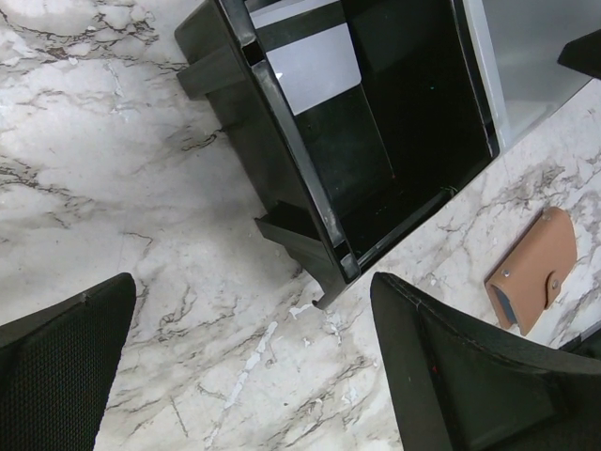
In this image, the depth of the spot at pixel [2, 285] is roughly 18.0 cm.
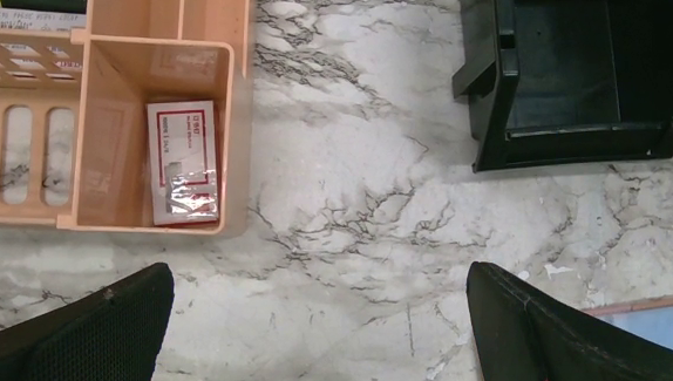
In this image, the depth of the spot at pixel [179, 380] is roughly 29.5 cm.
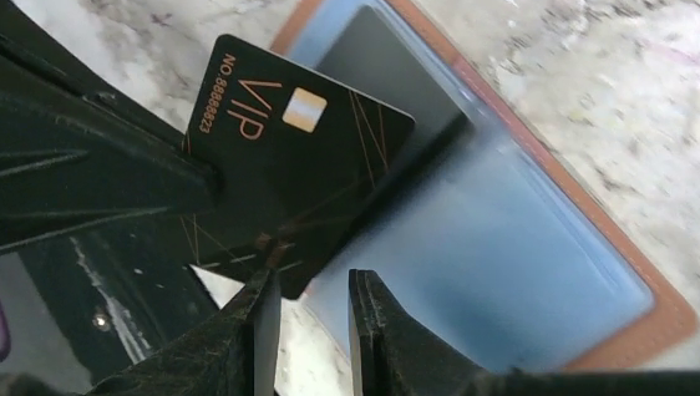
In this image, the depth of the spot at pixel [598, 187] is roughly 15.2 cm.
